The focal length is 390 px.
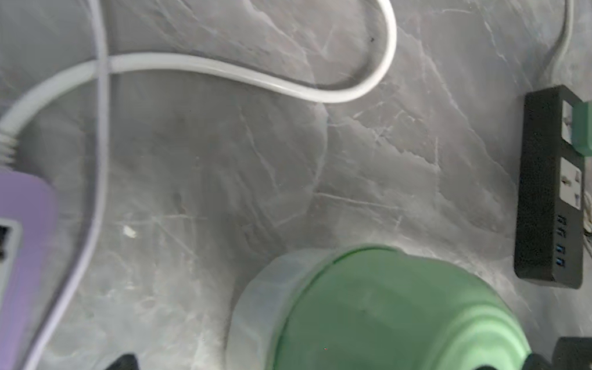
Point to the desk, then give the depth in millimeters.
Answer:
(221,164), 197 millimeters

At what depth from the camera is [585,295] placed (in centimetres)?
35.4

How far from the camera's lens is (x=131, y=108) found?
18.0 cm

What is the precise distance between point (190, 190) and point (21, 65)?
0.079m

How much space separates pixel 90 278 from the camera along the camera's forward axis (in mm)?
170

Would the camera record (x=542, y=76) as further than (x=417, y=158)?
Yes

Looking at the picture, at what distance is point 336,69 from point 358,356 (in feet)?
0.539

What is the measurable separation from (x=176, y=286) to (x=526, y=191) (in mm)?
277

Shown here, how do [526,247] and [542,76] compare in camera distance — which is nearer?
[526,247]

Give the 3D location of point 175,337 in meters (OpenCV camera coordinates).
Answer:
(-0.051, 0.062, 0.183)

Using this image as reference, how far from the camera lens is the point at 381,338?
113 mm

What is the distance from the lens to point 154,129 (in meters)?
0.184

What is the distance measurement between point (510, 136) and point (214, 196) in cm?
25.8

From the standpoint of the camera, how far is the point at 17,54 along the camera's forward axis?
163 millimetres

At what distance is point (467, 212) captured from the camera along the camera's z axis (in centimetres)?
28.1

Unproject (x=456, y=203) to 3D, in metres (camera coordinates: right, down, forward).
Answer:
(0.118, 0.012, 0.276)

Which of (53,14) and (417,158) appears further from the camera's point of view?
(417,158)

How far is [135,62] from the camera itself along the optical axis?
17.7 centimetres
